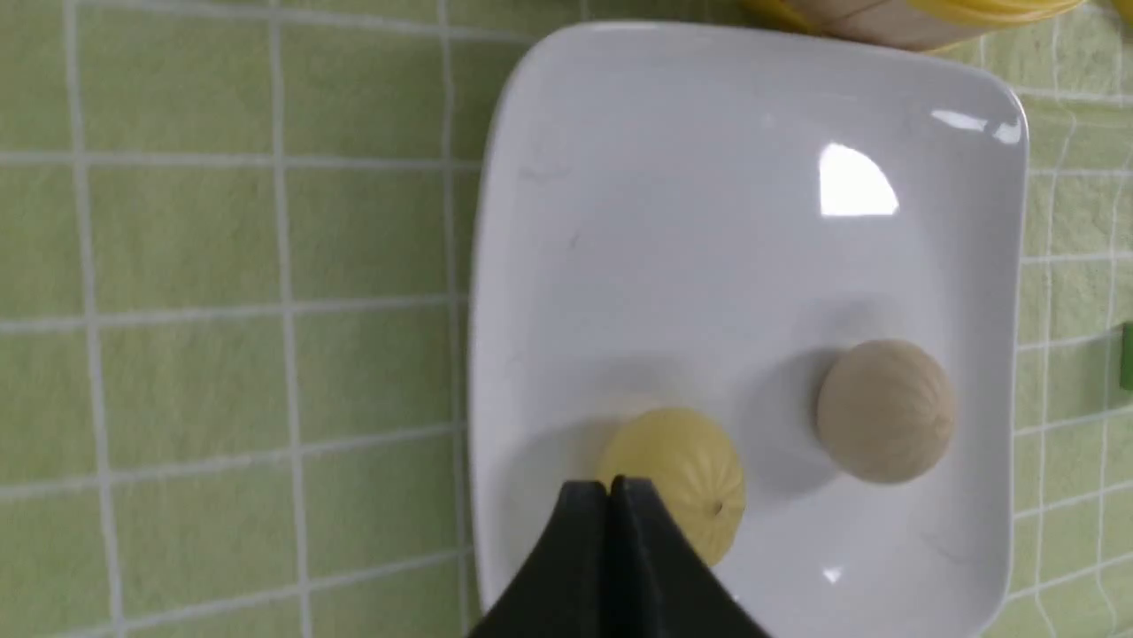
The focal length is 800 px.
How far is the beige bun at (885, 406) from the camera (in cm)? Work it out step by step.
Physical size ≈ 5.3 cm
Opposite edges: (885, 339), (885, 484)
Size in pixels = 484 − 339 = 145 px
Distance from the camera = focal length × physical size / size in pixels = 800 × 5.3 / 145 = 29.2 cm
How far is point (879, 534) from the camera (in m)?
0.333
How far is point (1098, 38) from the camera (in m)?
0.381
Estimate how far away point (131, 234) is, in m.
0.212
